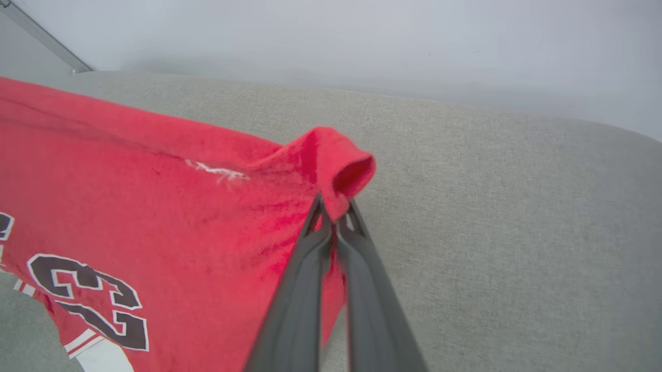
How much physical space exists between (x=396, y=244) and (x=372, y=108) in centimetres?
18.7

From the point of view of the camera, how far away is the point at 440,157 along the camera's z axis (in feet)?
0.964

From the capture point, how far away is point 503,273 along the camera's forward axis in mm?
232

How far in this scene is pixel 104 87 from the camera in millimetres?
449

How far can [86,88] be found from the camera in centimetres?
45.8

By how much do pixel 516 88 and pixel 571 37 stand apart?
0.340ft

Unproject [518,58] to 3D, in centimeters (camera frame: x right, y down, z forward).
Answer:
(29.5, -19.5, 38.8)

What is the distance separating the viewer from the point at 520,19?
340mm

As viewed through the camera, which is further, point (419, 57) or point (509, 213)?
point (419, 57)

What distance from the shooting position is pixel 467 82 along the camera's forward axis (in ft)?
1.482

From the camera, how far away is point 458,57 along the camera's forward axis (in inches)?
16.27

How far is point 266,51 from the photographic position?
0.511 m

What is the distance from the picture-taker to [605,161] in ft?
0.906

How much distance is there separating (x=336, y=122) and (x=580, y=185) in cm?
28.4

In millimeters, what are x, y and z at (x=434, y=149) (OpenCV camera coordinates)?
(123, -40, 301)

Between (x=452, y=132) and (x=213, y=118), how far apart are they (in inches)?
12.80

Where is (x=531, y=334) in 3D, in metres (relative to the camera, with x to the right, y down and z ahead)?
(0.174, 0.131, 0.210)

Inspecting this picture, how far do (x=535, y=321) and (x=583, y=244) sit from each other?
0.306ft

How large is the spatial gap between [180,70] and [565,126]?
0.778 meters

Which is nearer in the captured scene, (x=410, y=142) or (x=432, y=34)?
(x=410, y=142)

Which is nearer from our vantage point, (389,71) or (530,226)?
(530,226)
